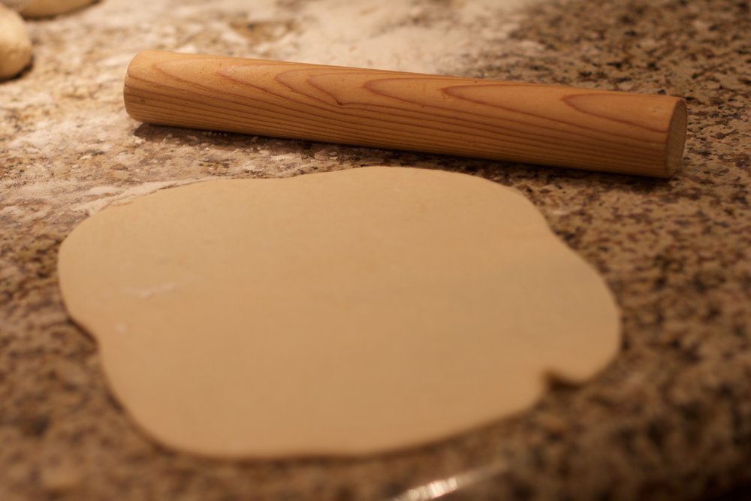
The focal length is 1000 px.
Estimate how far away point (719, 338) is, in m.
0.411
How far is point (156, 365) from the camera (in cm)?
40.8
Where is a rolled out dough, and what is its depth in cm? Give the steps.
Pixel: (333, 310)
Edge pixels: (70, 310), (615, 310)
Span in the image = 615 − 70 = 545 px
Physical span ≈ 23.2 cm
Depth = focal length × physical span / span in the image = 1000 × 23.2 / 545 = 42.6 cm
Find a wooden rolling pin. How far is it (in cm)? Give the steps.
Pixel: (409, 110)
Edge pixels: (128, 84), (683, 137)
Span in the image = √((683 − 128)² + (137 − 84)²) = 558 px
Physical span ≈ 29.4 cm
Depth = focal length × physical span / span in the image = 1000 × 29.4 / 558 = 52.7 cm
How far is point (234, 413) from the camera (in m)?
0.389
